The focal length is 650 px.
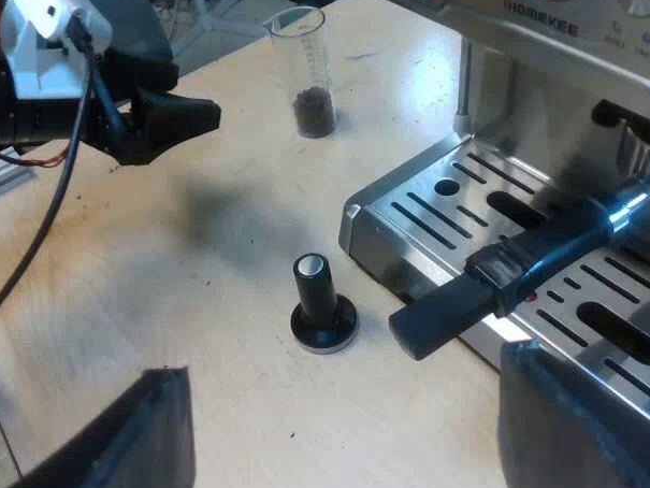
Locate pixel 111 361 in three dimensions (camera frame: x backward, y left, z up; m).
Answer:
(-0.502, 0.162, -0.090)

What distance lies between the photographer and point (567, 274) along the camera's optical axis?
0.424 metres

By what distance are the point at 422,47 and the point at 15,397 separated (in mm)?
538

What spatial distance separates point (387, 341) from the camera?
18.76 inches

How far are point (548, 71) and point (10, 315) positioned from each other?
465 millimetres

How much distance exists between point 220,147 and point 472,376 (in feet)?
1.173

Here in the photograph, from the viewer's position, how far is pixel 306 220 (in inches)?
22.74

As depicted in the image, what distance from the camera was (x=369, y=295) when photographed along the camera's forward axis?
20.02 inches

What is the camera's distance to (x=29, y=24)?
0.422 m

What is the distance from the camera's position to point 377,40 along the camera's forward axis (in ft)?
2.520

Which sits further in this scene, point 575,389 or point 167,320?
point 167,320

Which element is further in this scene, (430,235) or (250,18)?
(250,18)

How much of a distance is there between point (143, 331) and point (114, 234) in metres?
0.124

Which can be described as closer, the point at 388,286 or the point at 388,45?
the point at 388,286

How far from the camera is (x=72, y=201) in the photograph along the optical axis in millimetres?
645

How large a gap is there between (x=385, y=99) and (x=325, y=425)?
0.373 metres

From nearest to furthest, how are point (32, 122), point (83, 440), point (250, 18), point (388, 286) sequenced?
point (83, 440)
point (32, 122)
point (388, 286)
point (250, 18)

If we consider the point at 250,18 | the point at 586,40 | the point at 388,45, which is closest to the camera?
the point at 586,40

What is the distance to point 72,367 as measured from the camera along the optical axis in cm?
50.4

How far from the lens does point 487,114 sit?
1.637ft

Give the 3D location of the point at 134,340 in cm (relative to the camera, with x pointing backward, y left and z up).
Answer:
(-51.3, 14.8, -7.5)

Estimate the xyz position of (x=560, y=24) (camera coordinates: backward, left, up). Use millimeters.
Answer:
(-266, -94, 88)

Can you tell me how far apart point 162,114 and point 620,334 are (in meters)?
0.335
